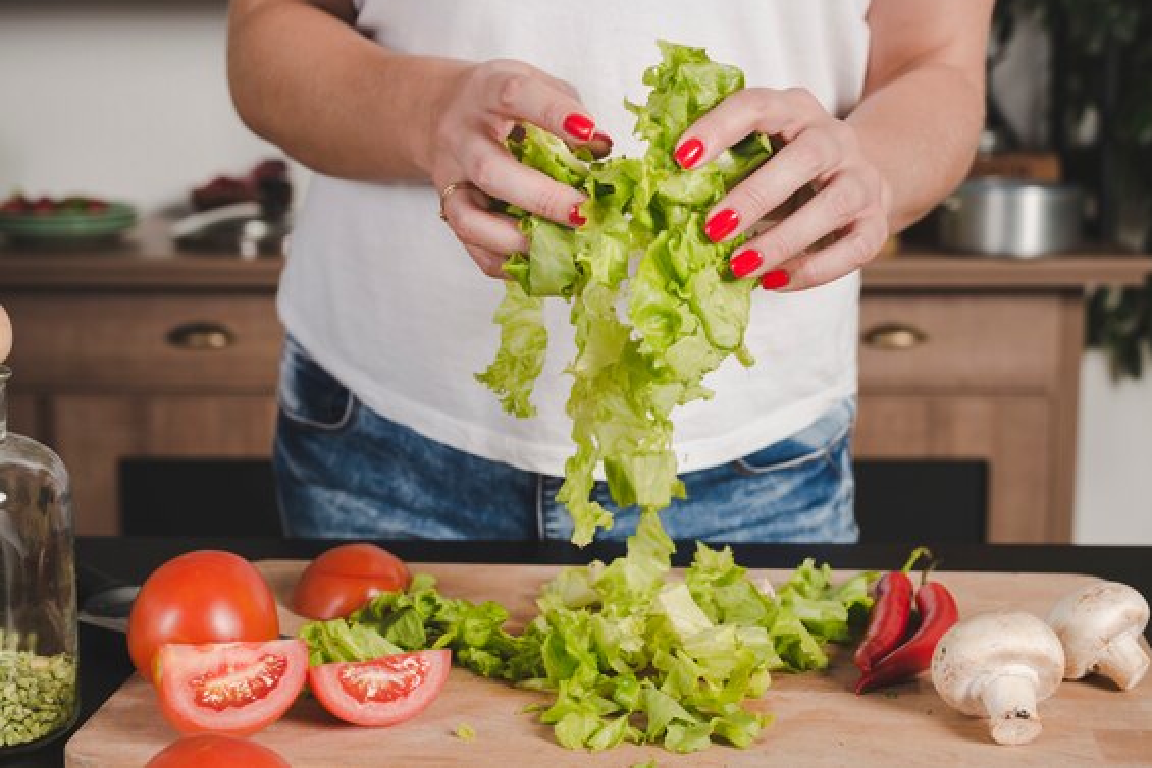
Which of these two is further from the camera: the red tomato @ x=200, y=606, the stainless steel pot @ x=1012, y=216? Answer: stainless steel pot
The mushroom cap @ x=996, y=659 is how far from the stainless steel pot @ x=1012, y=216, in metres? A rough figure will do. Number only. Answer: 1.4
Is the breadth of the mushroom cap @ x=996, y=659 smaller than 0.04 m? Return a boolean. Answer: False
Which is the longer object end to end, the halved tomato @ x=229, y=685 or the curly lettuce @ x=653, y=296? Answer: curly lettuce
